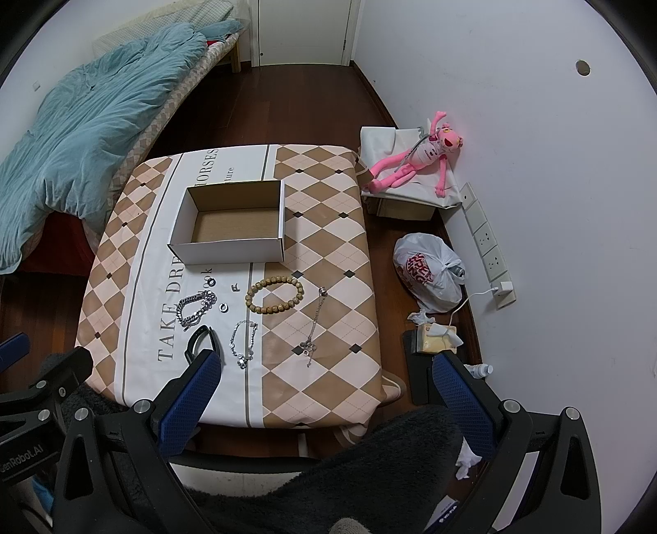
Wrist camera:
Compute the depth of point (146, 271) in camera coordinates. Roughly 14.9 in.
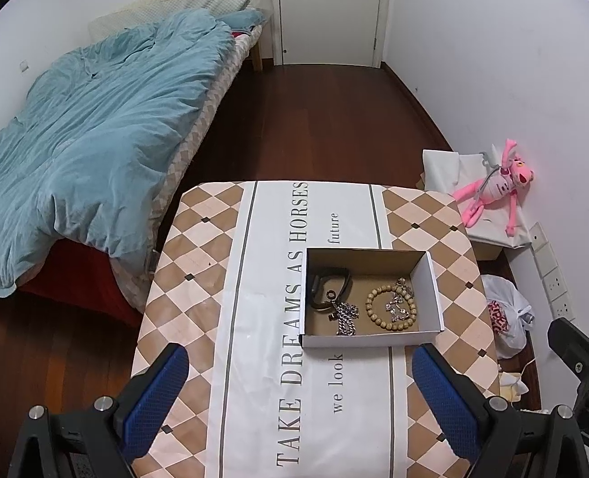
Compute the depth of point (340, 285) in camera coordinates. Roughly 16.2 in.
